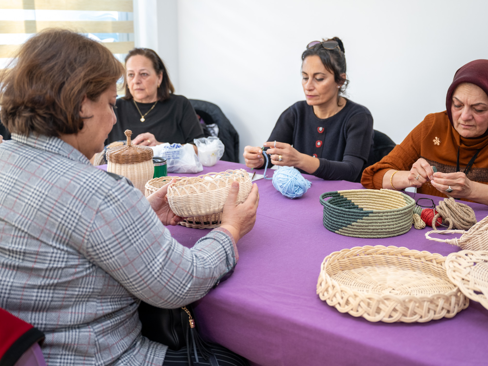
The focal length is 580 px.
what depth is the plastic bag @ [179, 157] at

The plastic bag @ [179, 157] sits about 2.286 m away.

